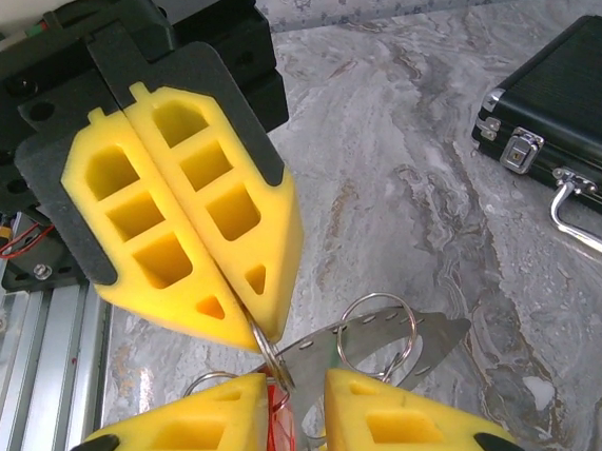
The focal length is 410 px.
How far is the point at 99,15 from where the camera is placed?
0.319 ft

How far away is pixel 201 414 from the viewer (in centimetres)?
7.0

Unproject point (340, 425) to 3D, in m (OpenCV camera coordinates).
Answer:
(0.006, 0.033, 0.067)

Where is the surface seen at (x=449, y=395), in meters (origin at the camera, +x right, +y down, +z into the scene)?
(0.099, 0.113, 0.271)

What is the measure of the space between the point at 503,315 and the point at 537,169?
14.8cm

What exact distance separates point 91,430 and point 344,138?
340mm

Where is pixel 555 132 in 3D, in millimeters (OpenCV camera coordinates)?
(209, -77, 343)

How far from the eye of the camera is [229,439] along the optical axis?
0.06m

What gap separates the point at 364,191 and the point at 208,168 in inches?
11.93

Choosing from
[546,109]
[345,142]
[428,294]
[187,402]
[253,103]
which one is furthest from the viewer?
[345,142]

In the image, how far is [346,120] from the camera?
1.496 ft

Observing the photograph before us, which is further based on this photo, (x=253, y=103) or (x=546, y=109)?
(x=546, y=109)

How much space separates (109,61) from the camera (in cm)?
9.3

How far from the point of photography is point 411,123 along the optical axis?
1.469 feet

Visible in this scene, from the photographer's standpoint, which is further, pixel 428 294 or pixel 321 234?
pixel 321 234

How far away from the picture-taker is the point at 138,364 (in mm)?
292

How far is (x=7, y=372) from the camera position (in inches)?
11.43

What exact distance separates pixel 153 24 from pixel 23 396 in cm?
29.6

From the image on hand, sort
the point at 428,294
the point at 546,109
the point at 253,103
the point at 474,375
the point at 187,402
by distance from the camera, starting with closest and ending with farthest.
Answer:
the point at 187,402 < the point at 253,103 < the point at 474,375 < the point at 428,294 < the point at 546,109

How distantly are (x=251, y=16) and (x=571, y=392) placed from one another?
0.30 m

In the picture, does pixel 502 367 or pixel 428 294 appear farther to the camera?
pixel 428 294

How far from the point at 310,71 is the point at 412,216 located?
0.26 metres

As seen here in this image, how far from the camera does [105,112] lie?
0.310 feet
